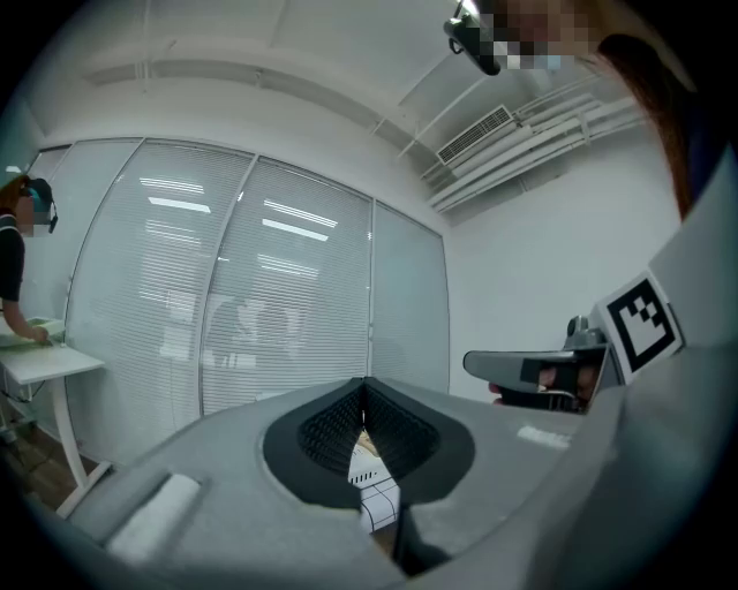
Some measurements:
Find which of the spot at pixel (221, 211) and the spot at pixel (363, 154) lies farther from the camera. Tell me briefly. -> The more distant is the spot at pixel (363, 154).
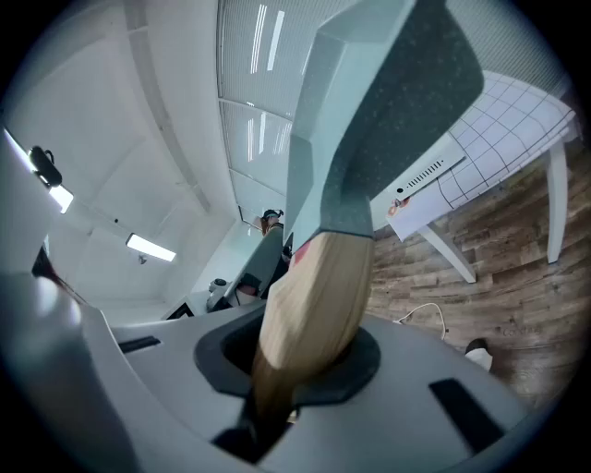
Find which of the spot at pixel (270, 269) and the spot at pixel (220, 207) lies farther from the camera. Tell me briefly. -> The more distant is the spot at pixel (220, 207).
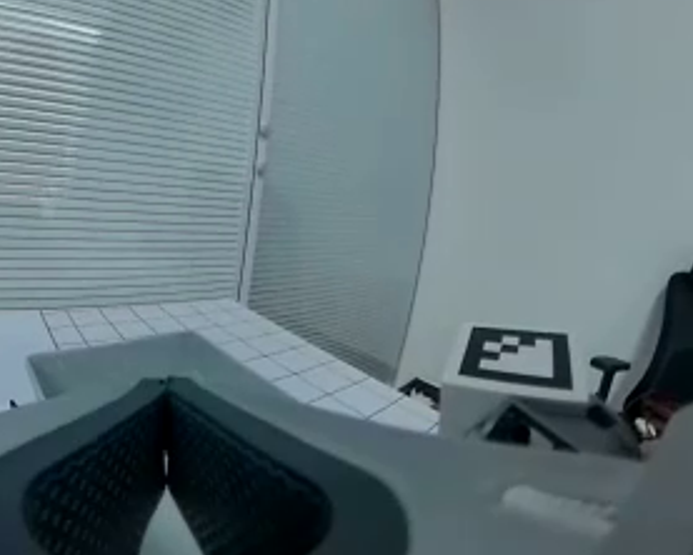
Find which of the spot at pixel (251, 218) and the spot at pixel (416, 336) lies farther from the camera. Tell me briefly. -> The more distant is the spot at pixel (416, 336).
